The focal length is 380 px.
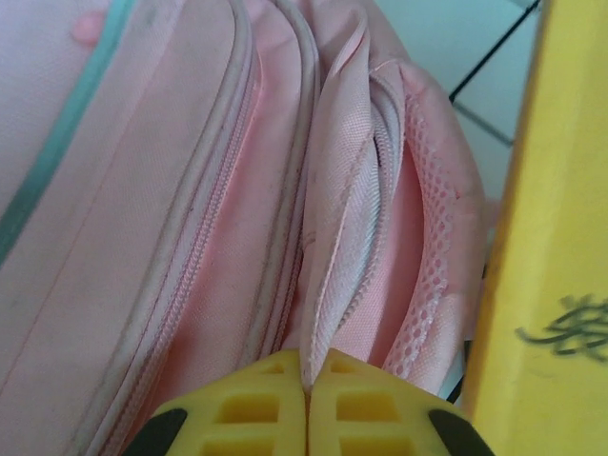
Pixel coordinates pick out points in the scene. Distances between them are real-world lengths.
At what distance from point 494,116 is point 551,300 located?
17.6 cm

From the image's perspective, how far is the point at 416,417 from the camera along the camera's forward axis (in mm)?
62

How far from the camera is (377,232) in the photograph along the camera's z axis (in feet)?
0.338

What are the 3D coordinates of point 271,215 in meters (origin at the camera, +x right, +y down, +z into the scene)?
(-0.011, -0.004, 0.127)

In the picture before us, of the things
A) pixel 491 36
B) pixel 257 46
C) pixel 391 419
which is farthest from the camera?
pixel 491 36

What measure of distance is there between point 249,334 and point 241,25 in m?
0.124

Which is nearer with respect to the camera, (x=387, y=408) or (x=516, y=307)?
(x=387, y=408)

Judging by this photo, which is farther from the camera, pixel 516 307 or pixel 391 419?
pixel 516 307

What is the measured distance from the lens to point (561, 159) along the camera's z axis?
0.293ft

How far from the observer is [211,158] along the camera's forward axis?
135mm

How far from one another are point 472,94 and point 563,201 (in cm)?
17.2

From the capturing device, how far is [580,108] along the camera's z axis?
88 mm

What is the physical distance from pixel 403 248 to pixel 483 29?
211mm

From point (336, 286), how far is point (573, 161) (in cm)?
6.3

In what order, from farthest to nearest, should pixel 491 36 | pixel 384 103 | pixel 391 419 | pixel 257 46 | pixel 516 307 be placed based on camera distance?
pixel 491 36 > pixel 257 46 > pixel 384 103 > pixel 516 307 > pixel 391 419

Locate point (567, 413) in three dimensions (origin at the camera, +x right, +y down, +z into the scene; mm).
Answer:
(63, 45, 90)

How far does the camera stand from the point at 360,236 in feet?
0.323

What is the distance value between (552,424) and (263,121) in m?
0.128

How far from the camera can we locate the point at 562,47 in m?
0.088

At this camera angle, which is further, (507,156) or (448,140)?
(507,156)

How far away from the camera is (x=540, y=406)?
92mm

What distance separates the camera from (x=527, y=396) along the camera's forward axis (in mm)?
93

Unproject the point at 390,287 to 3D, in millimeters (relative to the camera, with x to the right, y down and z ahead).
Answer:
(27, 19, 118)
